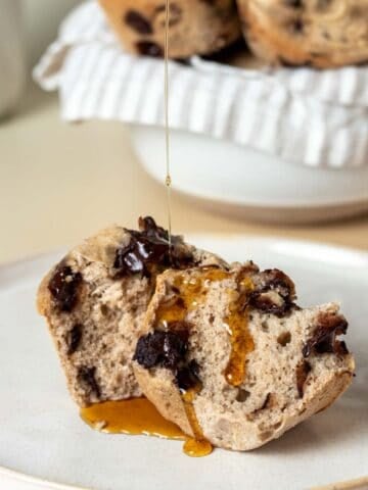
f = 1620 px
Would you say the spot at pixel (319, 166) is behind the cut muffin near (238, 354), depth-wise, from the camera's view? yes
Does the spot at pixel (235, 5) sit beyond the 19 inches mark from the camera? yes
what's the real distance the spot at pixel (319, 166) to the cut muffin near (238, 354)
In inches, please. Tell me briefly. I get 6.5 inches.
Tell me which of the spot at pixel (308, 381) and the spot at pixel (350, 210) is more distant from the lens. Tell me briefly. The farther one is the spot at pixel (350, 210).
